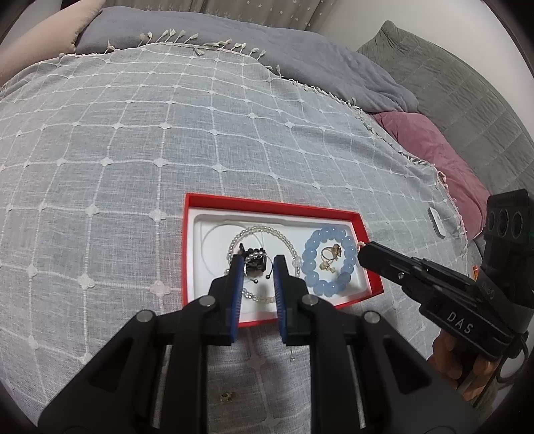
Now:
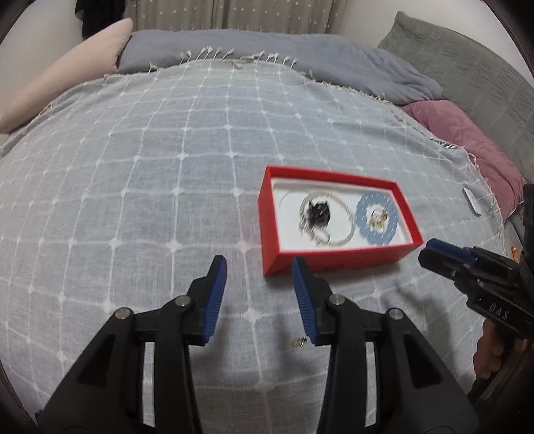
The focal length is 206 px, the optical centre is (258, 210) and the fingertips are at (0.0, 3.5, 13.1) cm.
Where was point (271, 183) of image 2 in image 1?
[189, 216]
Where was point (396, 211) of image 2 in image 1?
[355, 249]
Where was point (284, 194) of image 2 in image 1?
[210, 228]
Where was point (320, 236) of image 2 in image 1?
[251, 291]
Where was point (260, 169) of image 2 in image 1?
[190, 185]
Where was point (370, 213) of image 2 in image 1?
[322, 254]
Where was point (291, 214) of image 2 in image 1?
[217, 253]
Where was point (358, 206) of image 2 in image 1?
[308, 245]
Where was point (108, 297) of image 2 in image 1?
[31, 332]
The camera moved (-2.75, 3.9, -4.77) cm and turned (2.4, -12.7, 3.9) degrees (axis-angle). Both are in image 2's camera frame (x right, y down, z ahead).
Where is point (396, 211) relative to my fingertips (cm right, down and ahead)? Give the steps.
In image 1: (355, 249)
Lens distortion: too large to triangulate
Depth ≈ 21.4 cm
Right of the camera ≈ 17.2 cm
Down from the camera ≈ 0.1 cm
Offset = (right, down, depth) − fingertips = (17.2, 0.1, 21.4) − (0.0, 3.5, 13.1) = (17.2, -3.4, 8.3) cm
Would the fingertips close on that exact spot? no
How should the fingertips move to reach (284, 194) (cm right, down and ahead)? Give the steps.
In image 1: (210, 228)
Lens distortion: small
Without the rotation = (210, 228) rotated by (-2.4, 12.7, -3.9) degrees = (258, 238)
Parallax in y = 238 − 194 = 44 px
Pixels from centre = 238 − 210 = 28 px
Depth = (focal length × move down − pixels from centre × move ahead) / parallax = (206 × 3.9 − 28 × (-4.77)) / 44 = (803.4 − (-133.56)) / 44 = 936.96 / 44 = 21.3 cm
Right of the camera = (x − centre x) × depth / focal length = (284 − 258) × 21.3 / 206 = 2.7 cm
Down from the camera = (y − centre y) × depth / focal length = (194 − 210) × 21.3 / 206 = -1.7 cm
Offset = (right, down, depth) − fingertips = (2.7, -1.7, 21.3) − (0.0, 3.5, 13.1) = (2.7, -5.2, 8.2) cm
Would the fingertips close on that exact spot? no
